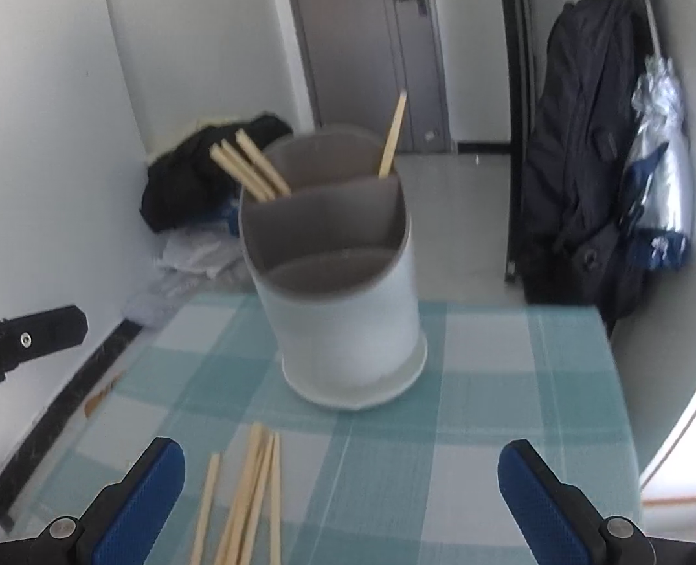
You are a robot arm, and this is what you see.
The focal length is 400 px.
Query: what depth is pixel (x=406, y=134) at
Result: ~237.7 cm
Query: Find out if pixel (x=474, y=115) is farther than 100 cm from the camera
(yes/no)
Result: yes
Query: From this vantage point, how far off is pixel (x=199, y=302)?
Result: ~44.0 cm
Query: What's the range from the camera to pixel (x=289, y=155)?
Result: ~28.2 cm
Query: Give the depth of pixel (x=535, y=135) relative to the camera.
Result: ~39.1 cm
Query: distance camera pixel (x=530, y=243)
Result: ~47.0 cm
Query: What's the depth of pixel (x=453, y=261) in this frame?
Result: ~124.7 cm
